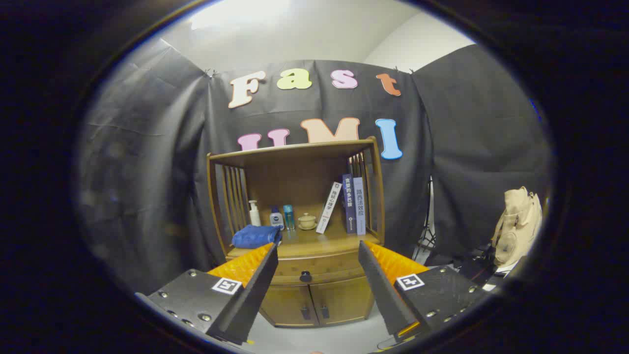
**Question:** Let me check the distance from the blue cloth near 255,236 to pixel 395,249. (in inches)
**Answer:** approx 38.3in

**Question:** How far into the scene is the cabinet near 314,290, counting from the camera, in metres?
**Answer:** Roughly 0.444m from the viewpoint.

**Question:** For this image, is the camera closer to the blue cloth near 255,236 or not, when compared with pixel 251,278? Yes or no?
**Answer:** No.

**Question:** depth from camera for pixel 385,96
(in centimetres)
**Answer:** Close to 90.4cm.

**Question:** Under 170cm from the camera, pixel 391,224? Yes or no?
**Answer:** Yes.

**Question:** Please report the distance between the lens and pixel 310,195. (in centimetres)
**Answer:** That's 79.8cm.

